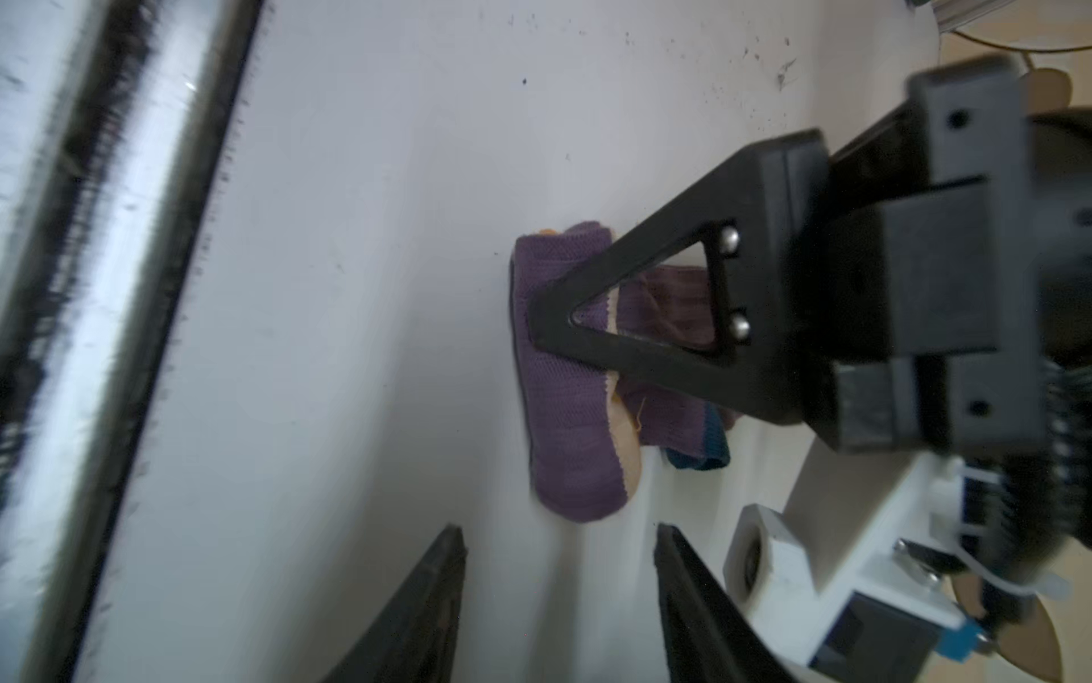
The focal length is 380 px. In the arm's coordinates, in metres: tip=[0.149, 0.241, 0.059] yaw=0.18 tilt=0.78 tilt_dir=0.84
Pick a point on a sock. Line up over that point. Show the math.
Sock: at (561, 414)
Going straight down, the gripper lands at: (464, 485)
Gap right in the image ≈ 0.027 m
Gap up in the image ≈ 0.024 m
Image right, in the arm's axes = (cos(yaw), sin(yaw)) = (cos(0.18), sin(0.18)) = (0.984, 0.179)
Image up, in the arm's axes = (-sin(yaw), cos(yaw)) = (-0.179, 0.984)
Move = gap right × image right + gap up × image up = 0.027 × (0.984, 0.179) + 0.024 × (-0.179, 0.984) = (0.022, 0.028) m
Goal = tip + move = (0.149, 0.241) + (0.022, 0.028) = (0.171, 0.269) m
Length of the move = √(0.022² + 0.028²) = 0.036 m
Lined up before the move (within 0.02 m)? 0.036 ≥ 0.02, so no
